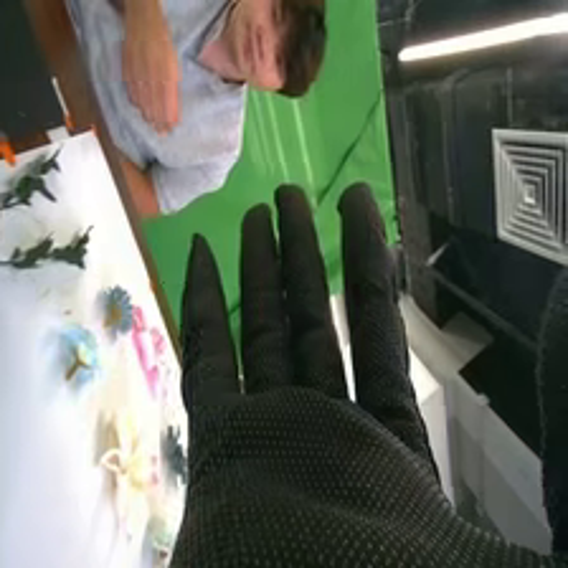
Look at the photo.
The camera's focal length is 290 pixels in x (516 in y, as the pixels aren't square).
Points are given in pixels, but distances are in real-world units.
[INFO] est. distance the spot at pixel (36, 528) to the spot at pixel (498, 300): 2.59 m
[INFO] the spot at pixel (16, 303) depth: 0.21 m
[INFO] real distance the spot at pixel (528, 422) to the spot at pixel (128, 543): 2.75 m
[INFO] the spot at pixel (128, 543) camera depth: 0.26 m
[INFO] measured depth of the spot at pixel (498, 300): 2.11 m
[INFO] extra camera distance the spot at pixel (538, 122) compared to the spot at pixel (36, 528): 1.29 m
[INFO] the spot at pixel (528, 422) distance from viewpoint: 2.13 m
